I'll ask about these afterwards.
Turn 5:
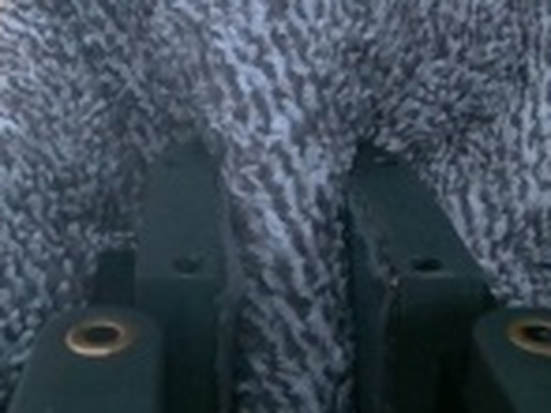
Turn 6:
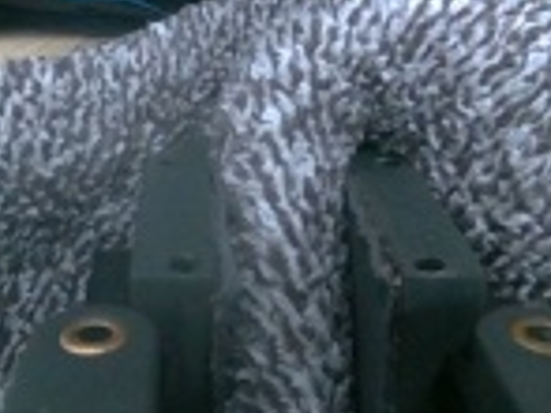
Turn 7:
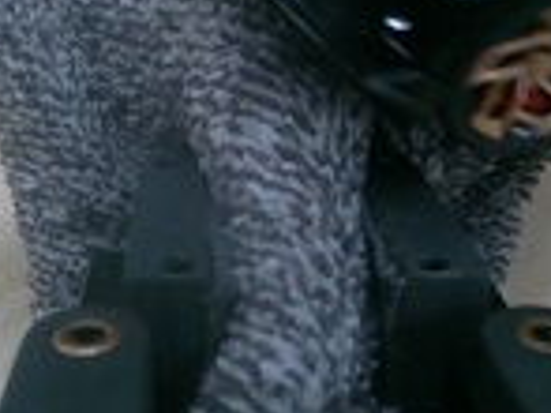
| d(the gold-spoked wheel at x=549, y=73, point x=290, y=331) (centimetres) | 4 |
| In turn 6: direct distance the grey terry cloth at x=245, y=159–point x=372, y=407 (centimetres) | 3 |
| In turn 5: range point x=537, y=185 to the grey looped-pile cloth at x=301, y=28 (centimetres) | 3 |
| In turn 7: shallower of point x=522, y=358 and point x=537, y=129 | point x=522, y=358 |
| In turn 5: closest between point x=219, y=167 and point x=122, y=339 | point x=122, y=339 |
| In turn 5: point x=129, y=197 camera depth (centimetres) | 9 |
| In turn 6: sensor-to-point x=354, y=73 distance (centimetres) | 9 |
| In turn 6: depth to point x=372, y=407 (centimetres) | 8 |
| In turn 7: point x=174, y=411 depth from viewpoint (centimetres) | 8 |
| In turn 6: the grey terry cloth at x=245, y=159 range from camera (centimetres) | 8 |
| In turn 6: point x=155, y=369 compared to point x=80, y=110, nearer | point x=155, y=369 |
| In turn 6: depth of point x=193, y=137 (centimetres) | 9 |
